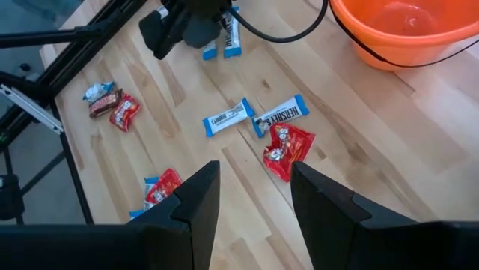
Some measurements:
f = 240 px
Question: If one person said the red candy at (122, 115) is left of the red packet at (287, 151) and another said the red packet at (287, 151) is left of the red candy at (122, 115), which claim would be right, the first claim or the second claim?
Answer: the first claim

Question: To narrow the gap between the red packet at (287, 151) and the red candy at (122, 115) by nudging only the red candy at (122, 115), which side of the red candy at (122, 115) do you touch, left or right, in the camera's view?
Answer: left

